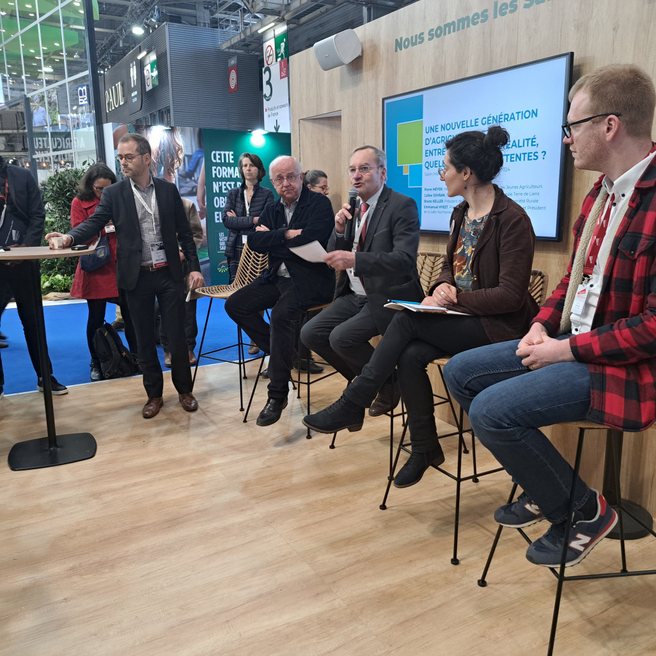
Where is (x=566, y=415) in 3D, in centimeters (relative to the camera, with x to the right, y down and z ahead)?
(65, 24, 158)

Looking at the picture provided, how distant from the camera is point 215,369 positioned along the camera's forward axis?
4.79 meters

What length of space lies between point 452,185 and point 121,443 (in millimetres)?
2269

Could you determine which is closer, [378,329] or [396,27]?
[378,329]

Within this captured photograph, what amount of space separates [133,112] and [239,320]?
14.0 metres

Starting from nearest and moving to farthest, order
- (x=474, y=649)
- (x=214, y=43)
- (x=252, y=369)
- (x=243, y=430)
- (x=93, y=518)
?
(x=474, y=649) < (x=93, y=518) < (x=243, y=430) < (x=252, y=369) < (x=214, y=43)

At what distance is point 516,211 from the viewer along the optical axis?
225 centimetres

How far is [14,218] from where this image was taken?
12.4 ft

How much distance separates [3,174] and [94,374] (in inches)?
62.3

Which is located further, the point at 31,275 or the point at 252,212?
the point at 252,212

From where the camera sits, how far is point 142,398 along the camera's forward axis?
405cm

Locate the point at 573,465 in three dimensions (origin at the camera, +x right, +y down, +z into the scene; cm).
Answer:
(116, 65, 275)

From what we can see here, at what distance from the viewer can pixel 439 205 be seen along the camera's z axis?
139 inches

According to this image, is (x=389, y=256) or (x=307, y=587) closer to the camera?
(x=307, y=587)

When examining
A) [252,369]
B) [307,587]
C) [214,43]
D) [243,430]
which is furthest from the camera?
[214,43]

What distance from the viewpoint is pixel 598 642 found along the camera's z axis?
170 cm

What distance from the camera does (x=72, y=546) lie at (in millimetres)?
2268

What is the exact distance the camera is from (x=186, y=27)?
12969 mm

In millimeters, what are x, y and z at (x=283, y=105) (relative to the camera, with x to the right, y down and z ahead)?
(-788, -3951, 10297)

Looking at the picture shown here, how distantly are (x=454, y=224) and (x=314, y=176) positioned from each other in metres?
2.44

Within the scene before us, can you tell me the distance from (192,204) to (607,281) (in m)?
4.12

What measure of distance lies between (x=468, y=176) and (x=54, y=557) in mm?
2195

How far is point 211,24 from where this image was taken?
46.9 ft
